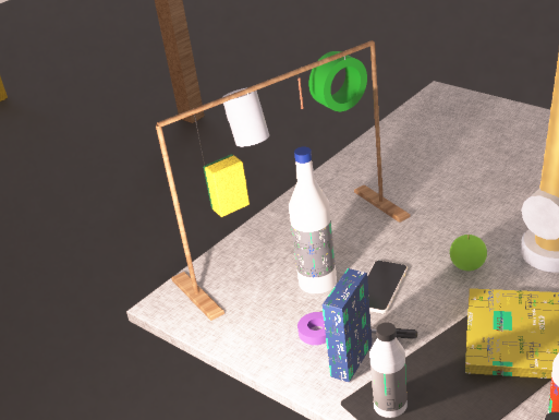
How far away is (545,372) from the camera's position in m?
1.355

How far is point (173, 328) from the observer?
62.44 inches

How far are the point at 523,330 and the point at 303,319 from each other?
0.399 m

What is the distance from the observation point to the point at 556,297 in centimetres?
149.0

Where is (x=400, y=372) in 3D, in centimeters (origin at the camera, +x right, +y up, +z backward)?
(19.0, -25.5, -128.8)

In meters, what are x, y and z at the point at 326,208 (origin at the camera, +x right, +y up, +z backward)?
(0.087, 0.002, -1.527)

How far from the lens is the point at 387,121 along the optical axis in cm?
215.1

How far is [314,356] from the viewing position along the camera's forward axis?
4.853 ft

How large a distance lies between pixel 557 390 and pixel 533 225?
17.12 inches

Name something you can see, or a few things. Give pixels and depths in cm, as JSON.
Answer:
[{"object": "box", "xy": [515, 332], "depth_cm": 142.9}, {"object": "phone", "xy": [384, 284], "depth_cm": 160.5}]

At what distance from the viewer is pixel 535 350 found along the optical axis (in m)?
1.387

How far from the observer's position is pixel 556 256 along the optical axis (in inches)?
61.74

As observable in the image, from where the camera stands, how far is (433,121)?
6.970 feet
